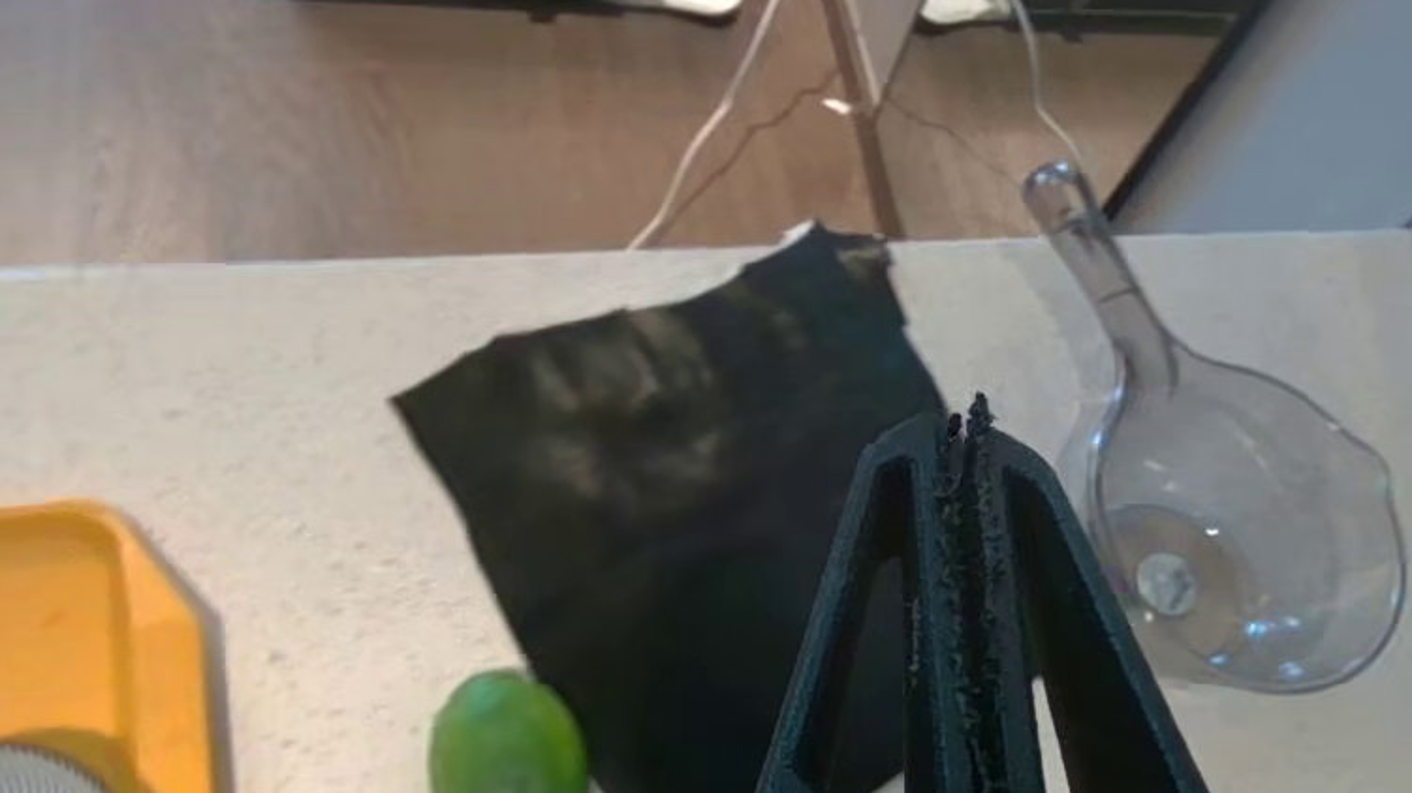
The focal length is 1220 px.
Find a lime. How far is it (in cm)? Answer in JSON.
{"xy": [508, 769], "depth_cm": 46.0}
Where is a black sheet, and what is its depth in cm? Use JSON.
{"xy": [677, 465], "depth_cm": 57.7}
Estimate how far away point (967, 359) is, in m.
0.63
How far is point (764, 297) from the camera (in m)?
0.62
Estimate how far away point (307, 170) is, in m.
1.55
